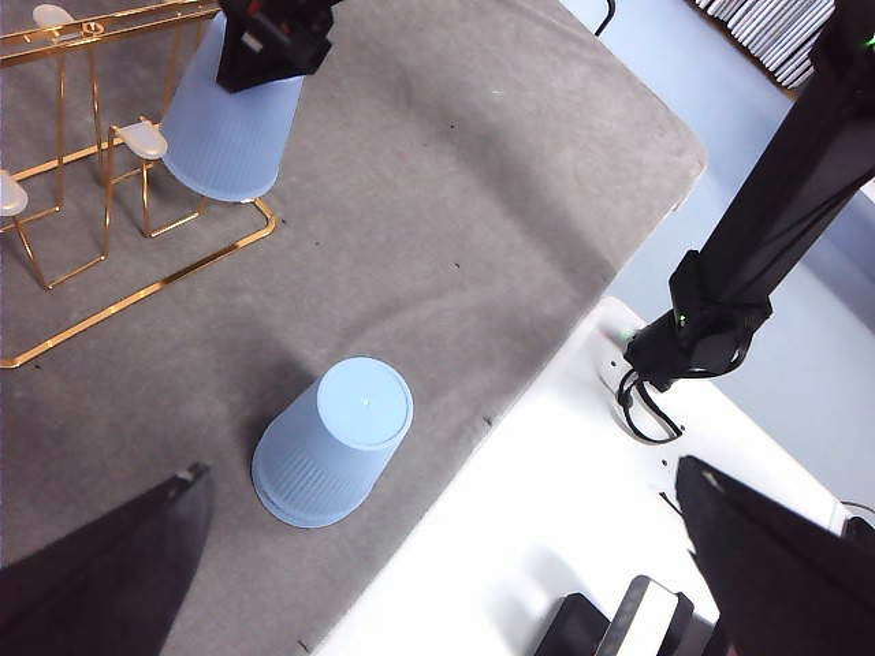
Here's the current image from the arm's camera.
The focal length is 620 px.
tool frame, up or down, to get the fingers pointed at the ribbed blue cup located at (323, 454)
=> The gripper should go down.
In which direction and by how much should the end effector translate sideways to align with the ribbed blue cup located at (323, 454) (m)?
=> Just about 0.071m to the left.
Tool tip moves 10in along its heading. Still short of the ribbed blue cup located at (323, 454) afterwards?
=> Nope.
